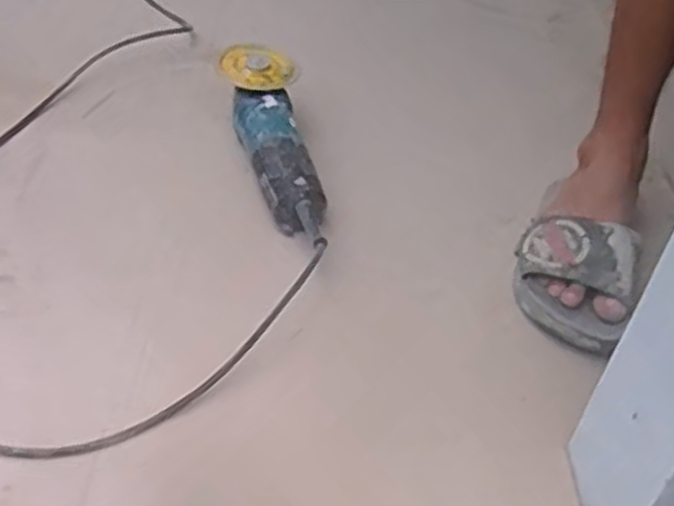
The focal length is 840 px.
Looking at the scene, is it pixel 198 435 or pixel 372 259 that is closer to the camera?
pixel 198 435

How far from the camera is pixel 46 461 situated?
63.6cm

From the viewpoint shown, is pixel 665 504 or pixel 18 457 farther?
pixel 18 457

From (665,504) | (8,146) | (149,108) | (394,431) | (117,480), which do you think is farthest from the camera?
(149,108)

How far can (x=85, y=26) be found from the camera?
1085mm

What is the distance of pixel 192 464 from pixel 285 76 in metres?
0.487

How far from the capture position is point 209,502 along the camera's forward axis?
625mm

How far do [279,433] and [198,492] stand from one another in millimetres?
83

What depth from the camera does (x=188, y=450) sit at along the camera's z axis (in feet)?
2.160

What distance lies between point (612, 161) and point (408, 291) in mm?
254

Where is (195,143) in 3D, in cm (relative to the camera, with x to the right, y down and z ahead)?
(-16.8, -13.0, 98.7)

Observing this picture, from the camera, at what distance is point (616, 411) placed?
610 mm

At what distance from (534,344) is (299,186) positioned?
27.6cm

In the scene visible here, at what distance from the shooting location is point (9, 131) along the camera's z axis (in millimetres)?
938

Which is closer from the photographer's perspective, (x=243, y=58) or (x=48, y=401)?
(x=48, y=401)

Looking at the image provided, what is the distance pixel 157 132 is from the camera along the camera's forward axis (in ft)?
3.278

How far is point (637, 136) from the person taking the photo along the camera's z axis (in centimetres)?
85.9

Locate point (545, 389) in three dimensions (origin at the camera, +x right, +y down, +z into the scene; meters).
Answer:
(0.186, 0.122, 0.748)

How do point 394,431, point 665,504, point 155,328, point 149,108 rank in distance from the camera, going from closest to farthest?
point 665,504 → point 394,431 → point 155,328 → point 149,108

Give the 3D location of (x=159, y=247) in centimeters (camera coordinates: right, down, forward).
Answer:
(-18.3, -0.6, 86.5)

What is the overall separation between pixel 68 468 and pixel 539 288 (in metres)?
0.457

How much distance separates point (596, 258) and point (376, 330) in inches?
8.99

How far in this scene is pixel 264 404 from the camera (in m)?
0.702
